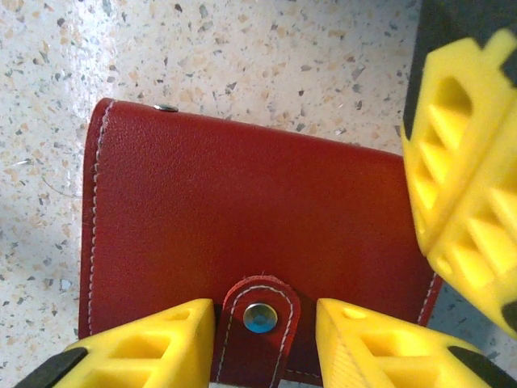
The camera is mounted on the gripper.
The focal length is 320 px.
Is the red card holder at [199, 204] to the gripper's left or to its right? Tell me briefly. Left, no doubt.
In which direction and by how much should the end effector translate sideways to align with the metal snap stud at [261, 318]? Tell me briefly. It comes to 1 millimetre left.
What forward distance along the tool axis separates the fingertips from the red card holder? Tell me briefly. 6 millimetres in the pointing direction.
Looking through the gripper camera, what's the vertical distance between the gripper's aim line and the red card holder? Tell me briefly. The red card holder is 34 millimetres up.
